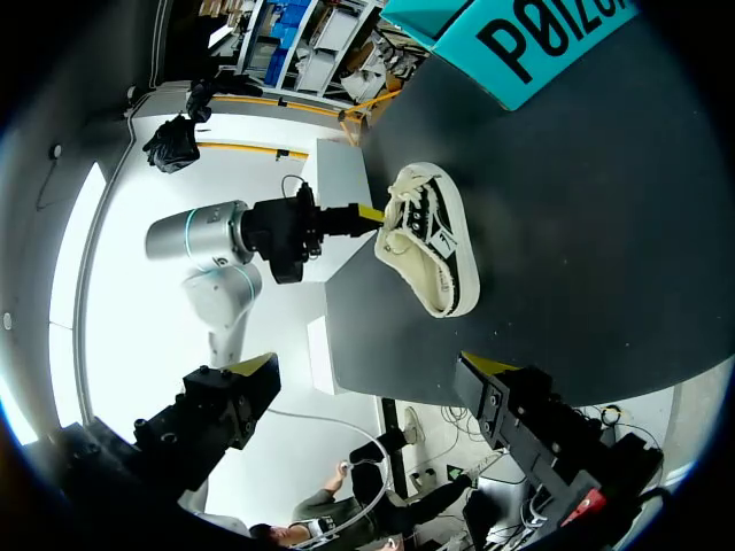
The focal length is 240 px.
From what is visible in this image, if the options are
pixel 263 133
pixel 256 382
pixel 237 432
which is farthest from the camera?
pixel 263 133

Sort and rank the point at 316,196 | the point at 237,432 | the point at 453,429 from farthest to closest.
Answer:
the point at 453,429
the point at 316,196
the point at 237,432

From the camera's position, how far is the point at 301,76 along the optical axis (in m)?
1.570

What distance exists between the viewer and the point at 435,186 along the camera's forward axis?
1.083 feet

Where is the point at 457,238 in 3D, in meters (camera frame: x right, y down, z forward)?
(0.120, -0.047, 0.312)

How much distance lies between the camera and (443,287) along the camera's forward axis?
33.3 cm

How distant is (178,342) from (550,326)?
5.935 feet

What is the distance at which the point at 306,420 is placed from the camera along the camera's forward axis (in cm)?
144.6

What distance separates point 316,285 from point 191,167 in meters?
1.510

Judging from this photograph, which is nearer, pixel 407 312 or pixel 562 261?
pixel 562 261

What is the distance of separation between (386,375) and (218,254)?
0.417m

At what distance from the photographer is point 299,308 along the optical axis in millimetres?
1669

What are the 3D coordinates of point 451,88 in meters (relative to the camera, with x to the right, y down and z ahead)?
(0.151, -0.336, 0.328)

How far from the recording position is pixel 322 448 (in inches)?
56.28

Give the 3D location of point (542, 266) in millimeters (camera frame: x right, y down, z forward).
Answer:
(198, -7, 225)

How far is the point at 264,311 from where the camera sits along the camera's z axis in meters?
1.540

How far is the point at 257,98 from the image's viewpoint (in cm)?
147.8

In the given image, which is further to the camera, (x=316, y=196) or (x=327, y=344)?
(x=327, y=344)

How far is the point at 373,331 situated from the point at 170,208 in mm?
1846

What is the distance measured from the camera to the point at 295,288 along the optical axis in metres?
1.692

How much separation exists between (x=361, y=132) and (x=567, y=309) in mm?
2470

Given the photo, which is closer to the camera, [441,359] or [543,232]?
[543,232]

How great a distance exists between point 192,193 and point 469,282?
2018 mm
